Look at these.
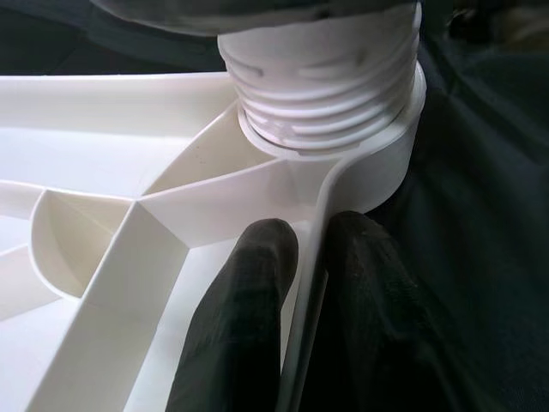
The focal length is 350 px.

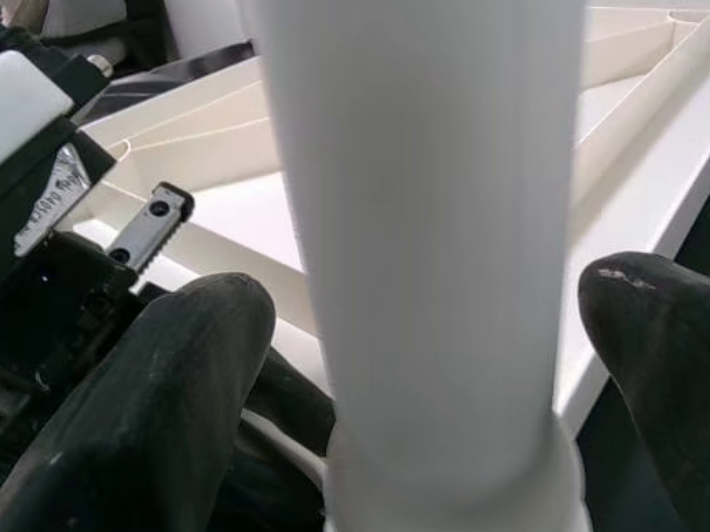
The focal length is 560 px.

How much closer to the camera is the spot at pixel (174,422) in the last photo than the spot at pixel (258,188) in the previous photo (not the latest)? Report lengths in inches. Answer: 2.0 in
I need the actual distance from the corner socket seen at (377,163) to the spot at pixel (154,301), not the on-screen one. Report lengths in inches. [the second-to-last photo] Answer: roughly 3.6 in
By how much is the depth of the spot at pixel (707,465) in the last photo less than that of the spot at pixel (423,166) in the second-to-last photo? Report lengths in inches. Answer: 3.1 in
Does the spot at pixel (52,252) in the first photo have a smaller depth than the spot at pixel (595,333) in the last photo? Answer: no
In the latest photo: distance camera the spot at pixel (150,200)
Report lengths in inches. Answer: roughly 6.3 in
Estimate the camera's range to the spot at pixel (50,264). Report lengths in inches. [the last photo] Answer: roughly 5.1 in
